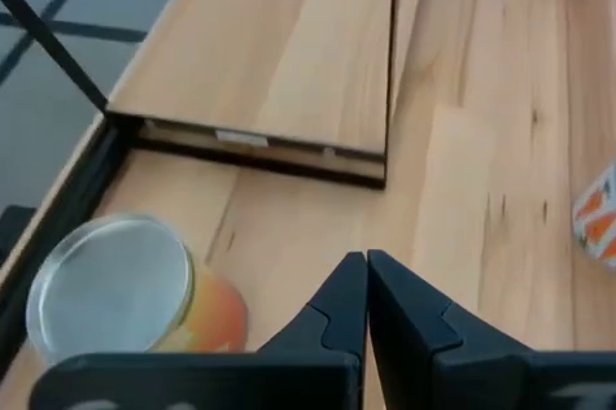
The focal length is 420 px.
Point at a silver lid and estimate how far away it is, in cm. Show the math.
Location: (109, 296)
Edges: (29, 297), (192, 274)
Apparent size = sqrt((192 - 29)**2 + (297 - 274)**2) = 165 px
Physical size ~ 6.8 cm
Depth = focal length * physical size / apparent size = 420 * 6.8 / 165 = 17.3 cm
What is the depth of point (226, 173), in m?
0.312
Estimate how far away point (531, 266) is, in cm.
26.1
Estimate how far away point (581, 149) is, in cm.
29.6
